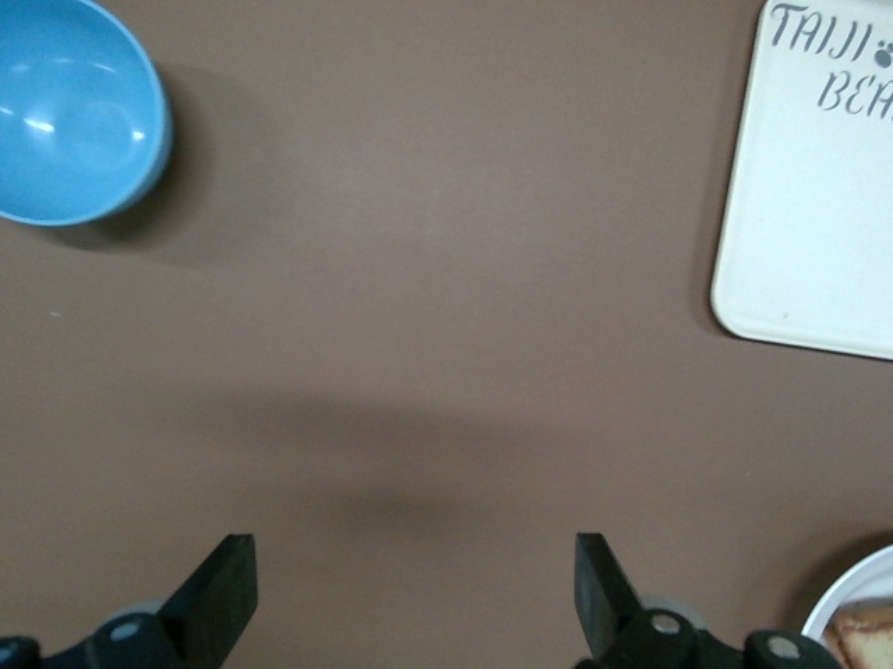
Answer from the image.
Q1. A hand reaching in from which edge of the photo is more likely to knock the blue bowl near (85, 112), right or left?
A) right
B) left
A1. B

Q2. Would pulling the blue bowl near (85, 112) to the left bring it closer to the centre of the photo?
A) yes
B) no
A2. B

Q3. Mirror this picture across its vertical midline: is the bread near (860, 627) now left or right of centre?
A) left
B) right
A3. A

Q4. Which way, left or right, is the wrong direction to pan the camera to centre the bread near (860, 627)?
A) left
B) right
A4. A

